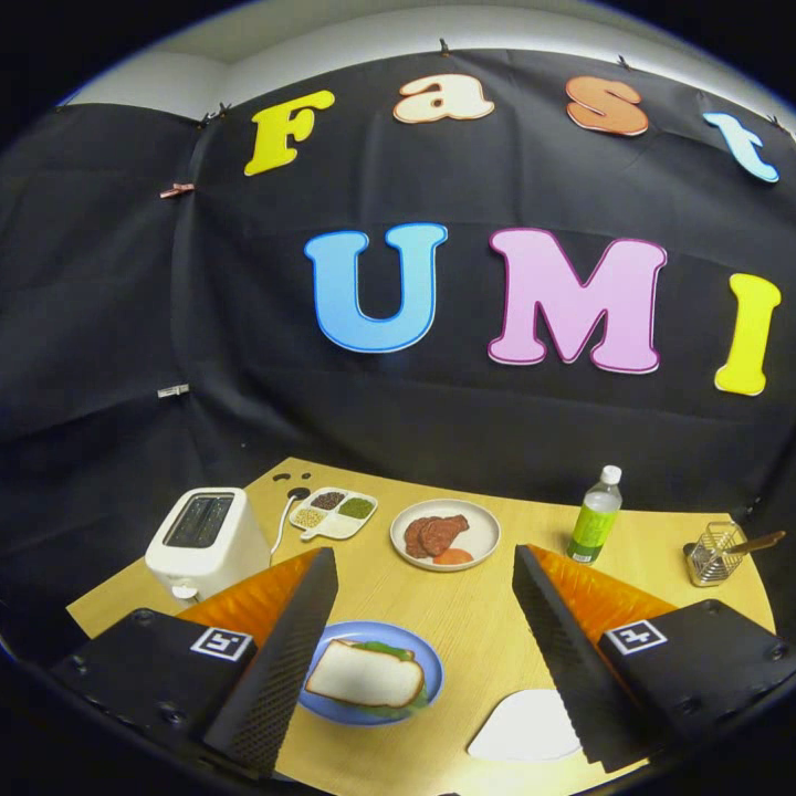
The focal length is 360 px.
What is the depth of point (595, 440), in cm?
71.6
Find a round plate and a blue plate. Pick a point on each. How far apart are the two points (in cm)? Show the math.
Round plate: pixel (474, 529), depth ≈ 64.9 cm
Blue plate: pixel (426, 660), depth ≈ 35.1 cm
Offset across the image ≈ 13.7 cm
Depth offset = 64.9 − 35.1 = 29.8 cm
Total distance = √(offset across the image² + depth offset²) = √(13.7² + 29.8²) = 32.8 cm
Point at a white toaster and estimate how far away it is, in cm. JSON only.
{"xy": [205, 540], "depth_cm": 38.3}
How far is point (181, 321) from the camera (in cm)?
89.2
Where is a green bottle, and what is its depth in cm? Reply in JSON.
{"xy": [594, 515], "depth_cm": 50.0}
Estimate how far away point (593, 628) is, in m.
0.08
